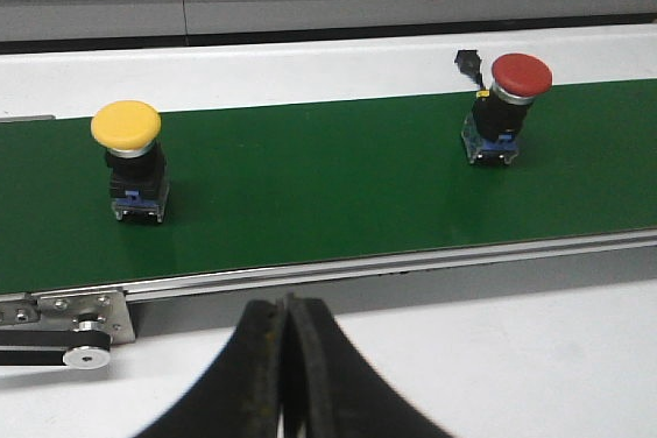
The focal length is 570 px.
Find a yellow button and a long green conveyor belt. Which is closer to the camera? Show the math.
Yellow button: pixel (127, 124), depth ≈ 31.0 cm
Long green conveyor belt: pixel (277, 185), depth ≈ 39.4 cm
Comparison: 31.0 < 39.4
Answer: yellow button
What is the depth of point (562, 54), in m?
0.616
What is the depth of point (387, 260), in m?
0.363
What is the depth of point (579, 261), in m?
0.447
